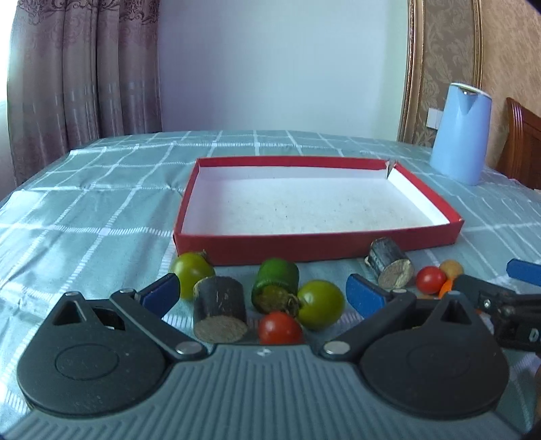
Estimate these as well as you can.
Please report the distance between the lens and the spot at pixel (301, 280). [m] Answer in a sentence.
The depth is 0.201 m.
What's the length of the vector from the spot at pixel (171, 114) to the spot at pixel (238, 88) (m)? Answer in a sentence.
They're about 0.399 m apart.
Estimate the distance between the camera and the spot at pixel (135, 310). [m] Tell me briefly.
Maybe 0.077 m.
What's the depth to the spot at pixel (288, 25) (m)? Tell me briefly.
Close to 0.907 m.
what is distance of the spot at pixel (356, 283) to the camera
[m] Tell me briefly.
About 0.123 m.
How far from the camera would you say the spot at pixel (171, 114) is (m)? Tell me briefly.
Approximately 1.222 m.
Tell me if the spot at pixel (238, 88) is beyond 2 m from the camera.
No.
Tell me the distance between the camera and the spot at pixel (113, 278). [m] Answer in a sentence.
It's 0.183 m away.
